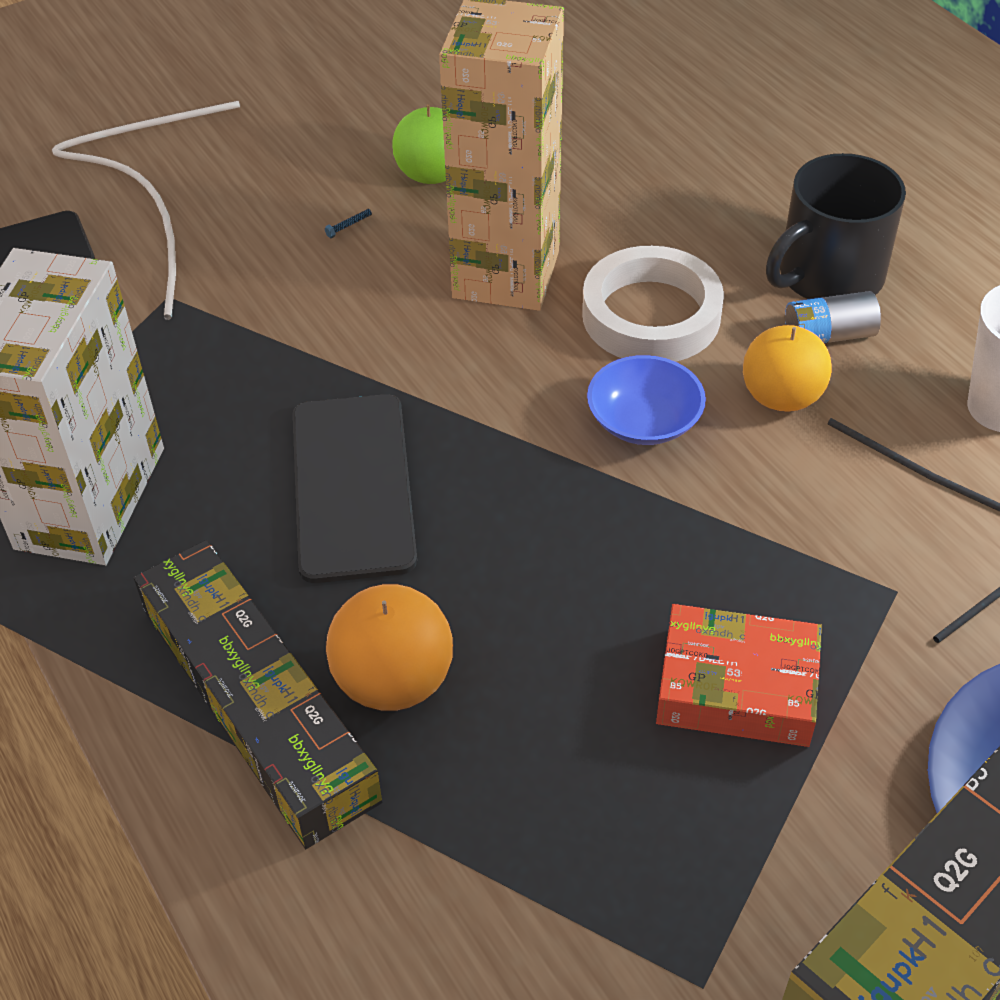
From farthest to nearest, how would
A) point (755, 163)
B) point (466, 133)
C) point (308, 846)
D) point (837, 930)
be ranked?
point (755, 163) > point (466, 133) > point (308, 846) > point (837, 930)

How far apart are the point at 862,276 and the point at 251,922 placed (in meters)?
0.633

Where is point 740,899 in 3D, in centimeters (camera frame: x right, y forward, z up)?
(13.1, 81.4, -21.8)

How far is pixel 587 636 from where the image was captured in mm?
929

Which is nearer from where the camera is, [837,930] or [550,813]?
[837,930]

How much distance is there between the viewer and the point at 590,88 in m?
1.306

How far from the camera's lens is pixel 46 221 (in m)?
1.187

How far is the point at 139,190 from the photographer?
1.223 m

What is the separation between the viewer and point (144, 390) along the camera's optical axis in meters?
0.987

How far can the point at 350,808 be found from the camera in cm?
83.7

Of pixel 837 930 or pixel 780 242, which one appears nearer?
pixel 837 930

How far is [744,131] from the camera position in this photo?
4.142ft

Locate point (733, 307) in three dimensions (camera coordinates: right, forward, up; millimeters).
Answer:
(175, 1121, 144)

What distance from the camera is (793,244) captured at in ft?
3.635

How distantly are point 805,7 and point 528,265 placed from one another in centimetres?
48.6

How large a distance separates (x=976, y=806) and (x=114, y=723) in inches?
20.25

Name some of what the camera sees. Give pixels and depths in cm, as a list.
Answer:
- mug (833, 242): 107.8 cm

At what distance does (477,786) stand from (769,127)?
2.206 ft
